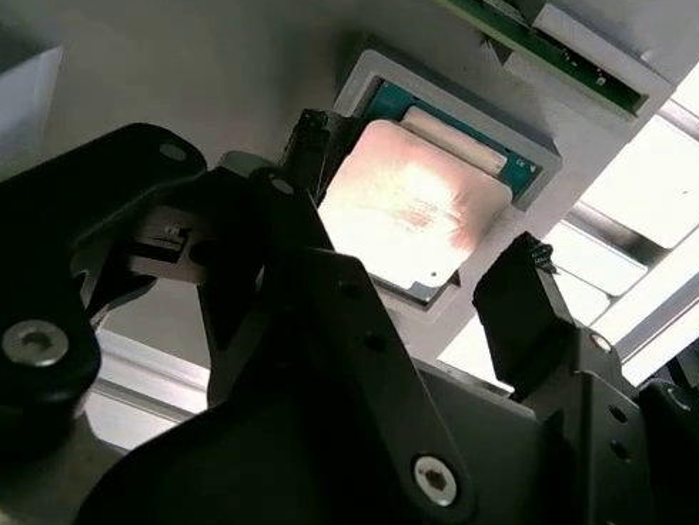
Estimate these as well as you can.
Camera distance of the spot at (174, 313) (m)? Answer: Roughly 0.197m.
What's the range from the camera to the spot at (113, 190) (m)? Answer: Approximately 0.090m.
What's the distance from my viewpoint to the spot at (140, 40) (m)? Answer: Depth: 0.142m.
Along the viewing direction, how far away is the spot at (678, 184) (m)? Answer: About 0.161m from the camera.
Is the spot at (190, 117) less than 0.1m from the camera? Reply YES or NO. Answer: NO.
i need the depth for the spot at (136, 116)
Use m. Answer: It's about 0.154m away.
